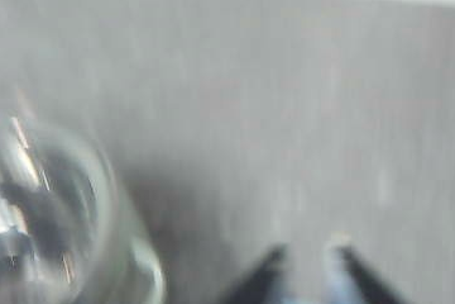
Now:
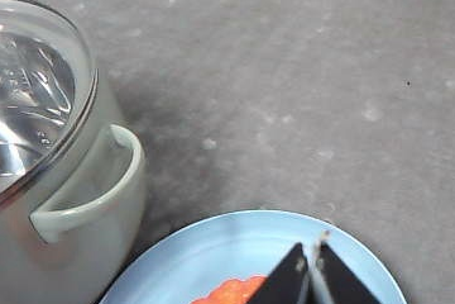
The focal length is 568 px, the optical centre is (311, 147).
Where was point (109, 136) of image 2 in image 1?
[130, 263]
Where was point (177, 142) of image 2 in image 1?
[194, 232]
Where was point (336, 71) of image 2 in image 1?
[348, 148]
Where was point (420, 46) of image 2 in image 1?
[429, 118]
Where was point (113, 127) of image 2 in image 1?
[134, 255]
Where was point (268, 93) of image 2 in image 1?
[281, 174]
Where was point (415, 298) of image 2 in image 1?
out of view
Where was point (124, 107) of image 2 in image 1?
[141, 195]
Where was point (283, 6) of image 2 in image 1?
[293, 79]
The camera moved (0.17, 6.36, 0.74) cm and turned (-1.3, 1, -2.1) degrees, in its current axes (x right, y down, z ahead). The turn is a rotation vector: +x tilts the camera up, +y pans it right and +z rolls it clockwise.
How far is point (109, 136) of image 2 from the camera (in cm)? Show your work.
Match in image 1: (130, 263)
Lens distortion: small
With the camera's turn undone = (130, 263) rotated by (1.3, -1, 2.1) degrees = (116, 243)
Shift in y = 243 - 136 = 107 px
Pixels from centre = 243 - 147 = 96 px
Depth = (focal length * move down - pixels from centre * move ahead) / shift = (568 * 6.36 - 96 * 0.74) / 107 = (3612.48 - 71.04) / 107 = 3541.44 / 107 = 33.1 cm
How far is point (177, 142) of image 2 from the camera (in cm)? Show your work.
Match in image 1: (194, 232)
Lens distortion: small
With the camera's turn undone = (194, 232) rotated by (1.3, -1, 2.1) degrees = (181, 215)
Shift in y = 215 - 142 = 73 px
Pixels from centre = 215 - 147 = 68 px
Depth = (focal length * move down - pixels from centre * move ahead) / shift = (568 * 6.36 - 68 * 0.74) / 73 = (3612.48 - 50.32) / 73 = 3562.16 / 73 = 48.8 cm
